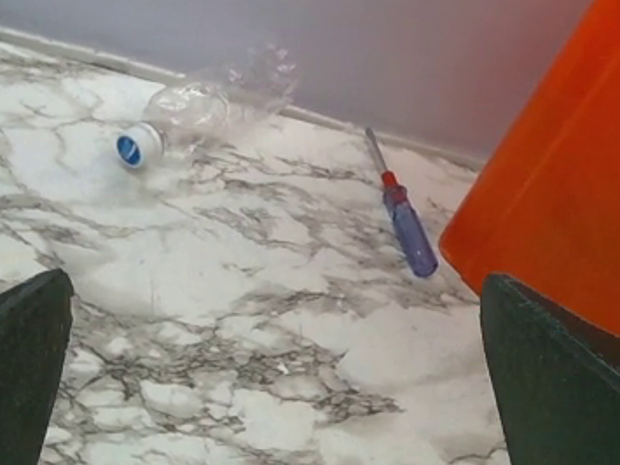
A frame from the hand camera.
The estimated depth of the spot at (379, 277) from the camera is 0.58m.
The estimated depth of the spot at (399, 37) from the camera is 0.68m.
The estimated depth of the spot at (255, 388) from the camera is 0.45m.
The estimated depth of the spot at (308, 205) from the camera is 0.61m.
